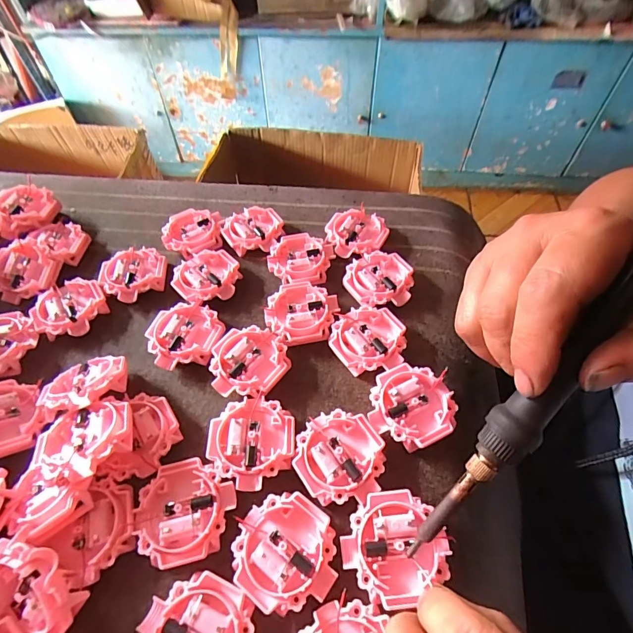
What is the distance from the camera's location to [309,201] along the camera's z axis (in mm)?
385

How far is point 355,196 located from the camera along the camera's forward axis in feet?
1.272

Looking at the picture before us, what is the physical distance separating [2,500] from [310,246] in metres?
0.259

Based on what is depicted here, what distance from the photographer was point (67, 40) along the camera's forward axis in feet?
3.701

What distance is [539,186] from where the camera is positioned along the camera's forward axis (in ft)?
4.485

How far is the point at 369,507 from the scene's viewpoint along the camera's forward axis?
215mm

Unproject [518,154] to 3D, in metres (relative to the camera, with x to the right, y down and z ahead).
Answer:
(0.673, -0.539, 1.295)

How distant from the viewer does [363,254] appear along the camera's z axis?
0.326m

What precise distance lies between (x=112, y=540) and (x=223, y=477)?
6.4 centimetres

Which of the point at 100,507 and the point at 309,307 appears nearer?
the point at 100,507

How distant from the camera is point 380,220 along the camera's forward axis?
1.139ft

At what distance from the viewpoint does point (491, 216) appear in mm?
1339

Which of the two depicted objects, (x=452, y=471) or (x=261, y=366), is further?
(x=261, y=366)

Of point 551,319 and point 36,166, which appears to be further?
point 36,166

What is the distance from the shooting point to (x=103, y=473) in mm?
231

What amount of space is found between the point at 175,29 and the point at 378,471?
4.285 feet

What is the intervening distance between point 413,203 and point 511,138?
1.126 meters

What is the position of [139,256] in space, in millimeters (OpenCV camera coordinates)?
(-154, -52, 339)

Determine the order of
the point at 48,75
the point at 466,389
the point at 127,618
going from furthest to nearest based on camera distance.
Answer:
the point at 48,75 → the point at 466,389 → the point at 127,618

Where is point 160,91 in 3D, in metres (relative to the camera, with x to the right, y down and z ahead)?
(-0.491, -0.705, 1.219)

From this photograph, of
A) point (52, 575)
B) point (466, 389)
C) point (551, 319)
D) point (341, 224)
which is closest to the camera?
point (551, 319)

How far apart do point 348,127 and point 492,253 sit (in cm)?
124.2

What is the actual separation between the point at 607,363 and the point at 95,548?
10.32 inches
